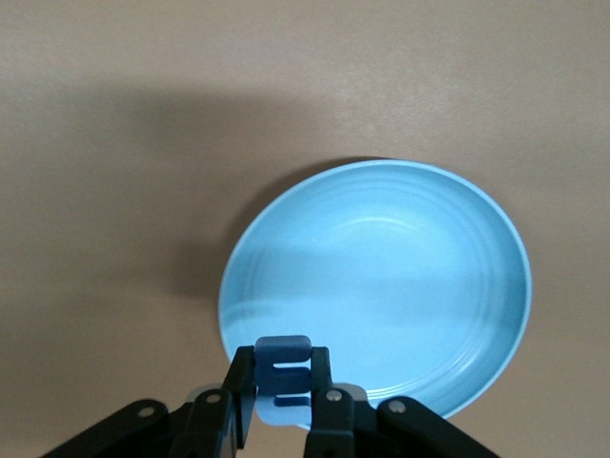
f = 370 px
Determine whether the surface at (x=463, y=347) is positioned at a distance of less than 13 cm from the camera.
no
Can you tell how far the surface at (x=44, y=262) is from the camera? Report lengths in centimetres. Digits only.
23.8
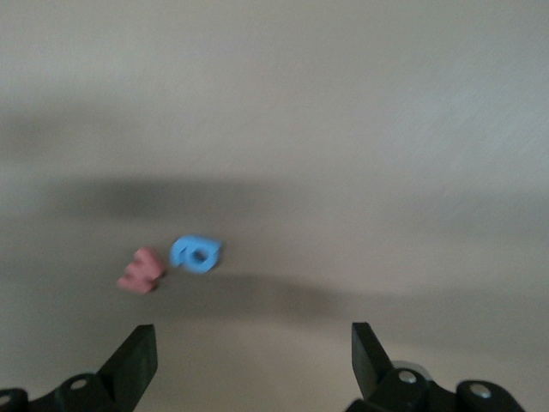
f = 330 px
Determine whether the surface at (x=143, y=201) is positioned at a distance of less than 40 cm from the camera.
yes
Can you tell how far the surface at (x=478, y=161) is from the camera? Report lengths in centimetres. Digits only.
21.2
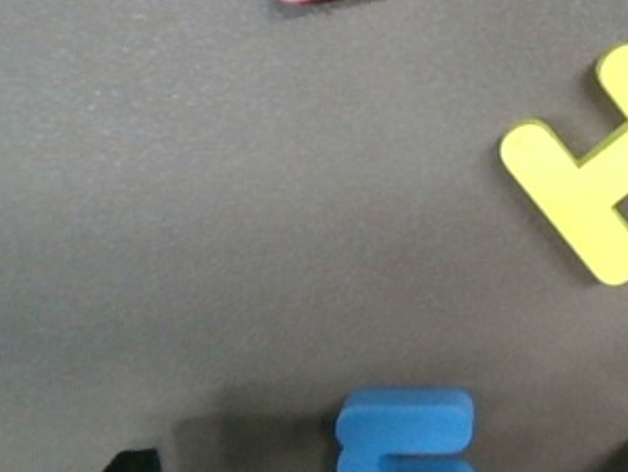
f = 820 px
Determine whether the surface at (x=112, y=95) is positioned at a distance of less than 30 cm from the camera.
yes
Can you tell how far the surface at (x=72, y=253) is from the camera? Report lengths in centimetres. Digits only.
15.8
